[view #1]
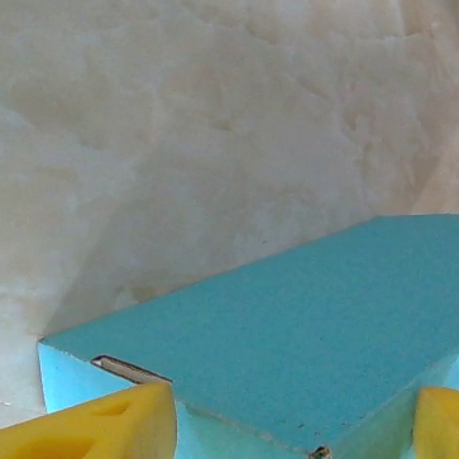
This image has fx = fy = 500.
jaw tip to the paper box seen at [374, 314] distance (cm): 5.0
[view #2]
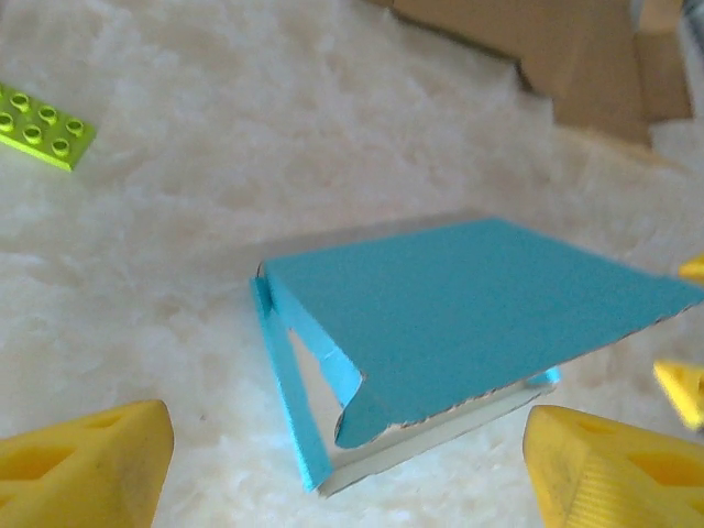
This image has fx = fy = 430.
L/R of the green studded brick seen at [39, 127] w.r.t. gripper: left
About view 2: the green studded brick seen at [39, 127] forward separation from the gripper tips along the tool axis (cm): 19.8
